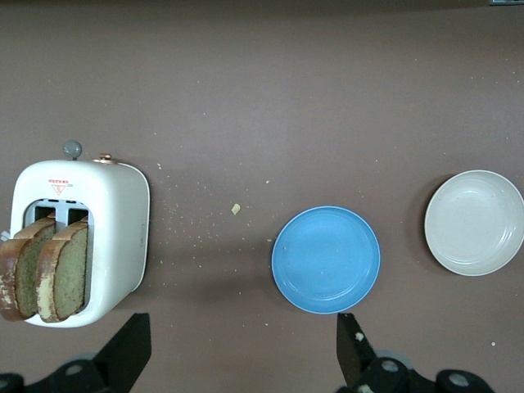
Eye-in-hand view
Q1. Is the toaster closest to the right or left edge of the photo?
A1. left

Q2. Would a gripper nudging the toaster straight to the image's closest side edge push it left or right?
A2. left

